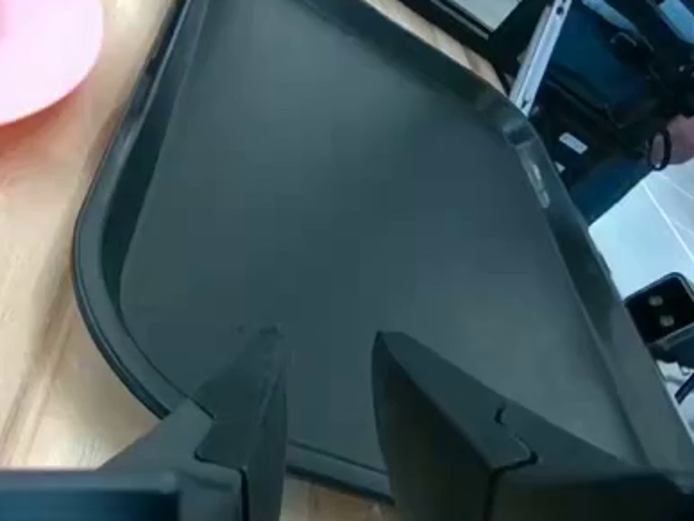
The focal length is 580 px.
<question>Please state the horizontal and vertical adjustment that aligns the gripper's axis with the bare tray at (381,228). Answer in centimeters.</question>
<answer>right 3.9 cm / down 3.1 cm</answer>
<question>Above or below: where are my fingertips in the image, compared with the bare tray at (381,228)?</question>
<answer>below</answer>
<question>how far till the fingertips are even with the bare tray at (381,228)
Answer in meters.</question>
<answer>0.169 m</answer>
